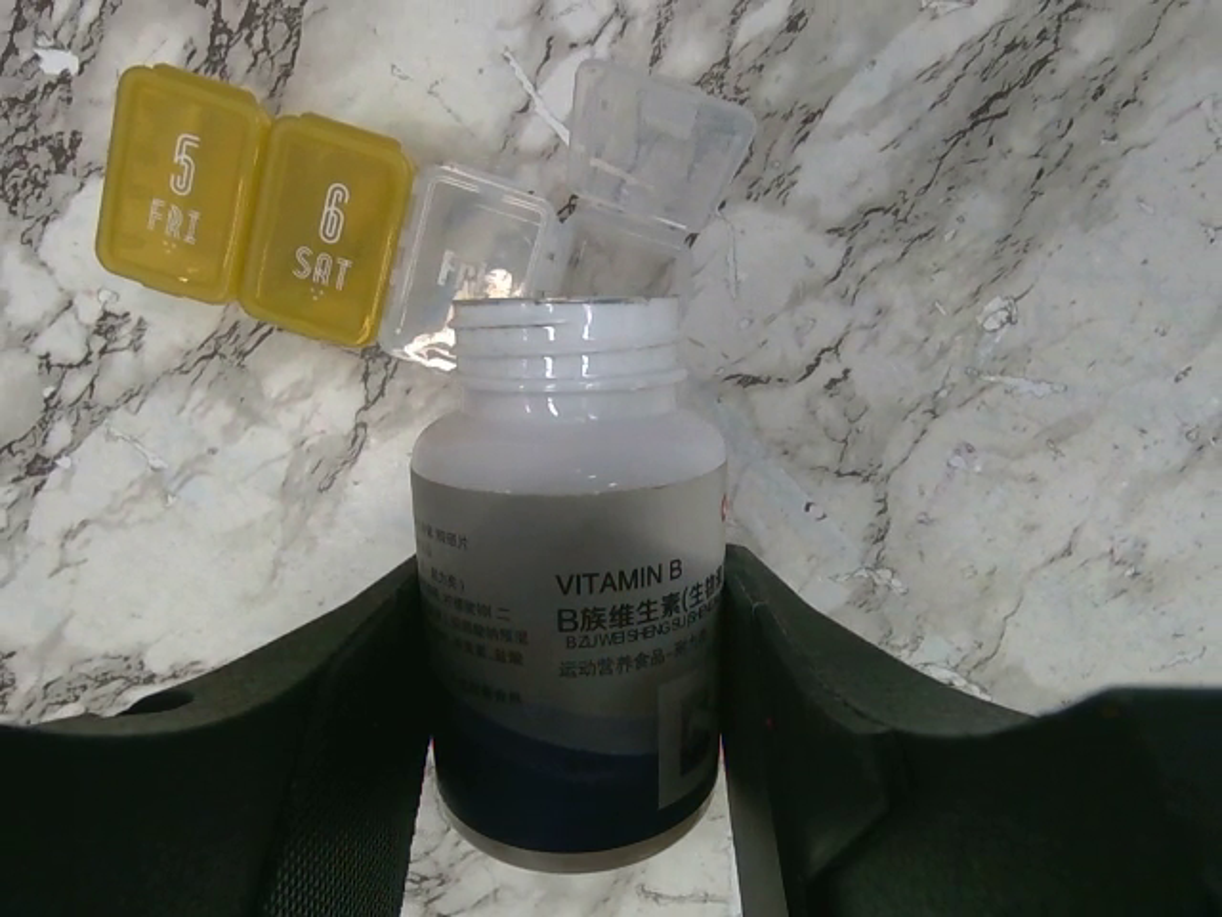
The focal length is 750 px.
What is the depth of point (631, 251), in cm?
16.8
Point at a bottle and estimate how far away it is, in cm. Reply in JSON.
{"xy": [569, 491], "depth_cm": 9.8}
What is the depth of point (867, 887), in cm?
6.6
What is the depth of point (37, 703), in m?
0.199
